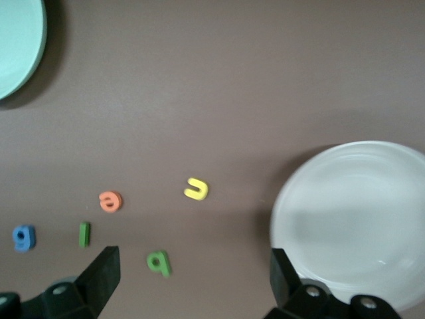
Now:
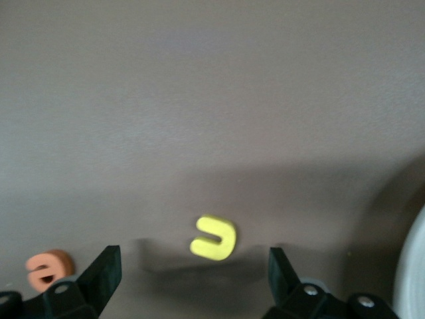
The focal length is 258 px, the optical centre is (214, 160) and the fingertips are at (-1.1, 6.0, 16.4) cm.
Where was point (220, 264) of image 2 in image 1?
[199, 202]
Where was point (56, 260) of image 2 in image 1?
[114, 195]
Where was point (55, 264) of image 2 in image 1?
[113, 197]
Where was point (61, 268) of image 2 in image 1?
[116, 199]
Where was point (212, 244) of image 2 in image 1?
[195, 191]
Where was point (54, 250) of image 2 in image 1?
[112, 190]
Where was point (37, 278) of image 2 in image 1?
[105, 204]
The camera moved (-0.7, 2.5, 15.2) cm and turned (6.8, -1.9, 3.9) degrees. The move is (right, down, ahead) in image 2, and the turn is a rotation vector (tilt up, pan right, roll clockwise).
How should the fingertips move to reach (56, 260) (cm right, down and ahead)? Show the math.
In image 1: (114, 195)
Lens distortion: small
Corrected for the turn = (114, 195) rotated by (-6.8, 1.9, -3.9) degrees = (125, 233)
Shift in x = 125 - 56 = 69 px
Pixels from centre = 125 - 214 = -89 px
Depth = (focal length * move right - pixels from centre * move ahead) / shift = (258 * (-0.7) - (-89) * 15.2) / 69 = (-180.6 - (-1352.8)) / 69 = 1172.2 / 69 = 17.0 cm
Right of the camera = (x - centre x) * depth / focal length = (56 - 214) * 17.0 / 258 = -10.4 cm
Down from the camera = (y - centre y) * depth / focal length = (260 - 160) * 17.0 / 258 = 6.6 cm
From the fingertips = (right, down, depth) - fingertips = (-10.4, 6.6, 17.0) - (-1.1, 6.0, 16.4) = (-9.3, 0.6, 0.6) cm
Would the fingertips close on that exact spot? no
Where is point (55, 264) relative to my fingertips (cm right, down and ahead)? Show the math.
In image 1: (113, 197)
Lens distortion: small
Corrected for the turn = (113, 197) rotated by (-6.8, 1.9, -3.9) degrees = (124, 235)
Shift in x = 124 - 55 = 69 px
Pixels from centre = 124 - 214 = -90 px
Depth = (focal length * move right - pixels from centre * move ahead) / shift = (258 * (-0.7) - (-90) * 15.2) / 69 = (-180.6 - (-1368)) / 69 = 1187.4 / 69 = 17.2 cm
Right of the camera = (x - centre x) * depth / focal length = (55 - 214) * 17.2 / 258 = -10.6 cm
Down from the camera = (y - centre y) * depth / focal length = (264 - 160) * 17.2 / 258 = 6.9 cm
From the fingertips = (right, down, depth) - fingertips = (-10.6, 6.9, 17.2) - (-1.1, 6.0, 16.4) = (-9.5, 0.9, 0.8) cm
Would the fingertips close on that exact spot? no
